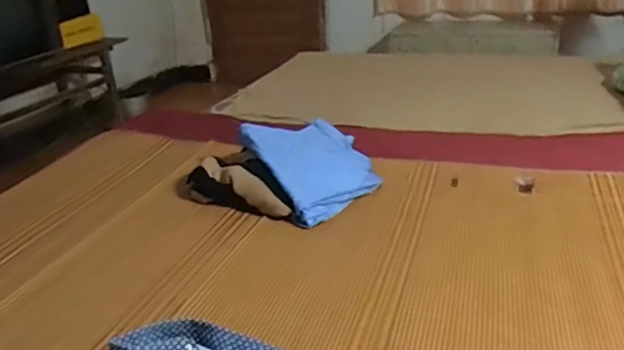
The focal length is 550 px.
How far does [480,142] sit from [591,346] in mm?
656

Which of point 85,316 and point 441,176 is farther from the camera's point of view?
point 441,176

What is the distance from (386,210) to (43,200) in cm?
70.9

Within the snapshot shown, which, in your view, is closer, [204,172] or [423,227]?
[423,227]

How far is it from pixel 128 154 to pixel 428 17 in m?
1.83

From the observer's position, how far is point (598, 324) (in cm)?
74.6

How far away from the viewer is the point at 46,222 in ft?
3.41

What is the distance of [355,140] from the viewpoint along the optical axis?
52.14 inches

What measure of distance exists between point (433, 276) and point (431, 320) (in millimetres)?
105

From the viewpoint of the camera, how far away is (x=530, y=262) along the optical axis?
87.7 cm

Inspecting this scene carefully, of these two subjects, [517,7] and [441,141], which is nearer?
[441,141]

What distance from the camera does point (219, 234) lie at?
100.2 centimetres

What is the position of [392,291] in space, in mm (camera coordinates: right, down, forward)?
(120, 175, 822)

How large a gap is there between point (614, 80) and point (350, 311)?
1268mm

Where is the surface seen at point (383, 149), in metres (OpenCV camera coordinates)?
(0.172, -0.062, 1.313)

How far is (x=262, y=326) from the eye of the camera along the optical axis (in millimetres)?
757

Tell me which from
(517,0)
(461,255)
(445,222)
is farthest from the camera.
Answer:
(517,0)

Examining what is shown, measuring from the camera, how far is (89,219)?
104.3 cm

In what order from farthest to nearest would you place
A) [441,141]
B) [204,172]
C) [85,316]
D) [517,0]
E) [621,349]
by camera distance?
[517,0], [441,141], [204,172], [85,316], [621,349]

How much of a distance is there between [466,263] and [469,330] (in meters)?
0.15

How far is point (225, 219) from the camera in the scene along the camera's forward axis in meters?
1.06

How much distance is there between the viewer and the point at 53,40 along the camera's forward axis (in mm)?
2281

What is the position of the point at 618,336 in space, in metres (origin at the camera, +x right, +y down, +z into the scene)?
(0.402, 0.212, 0.724)
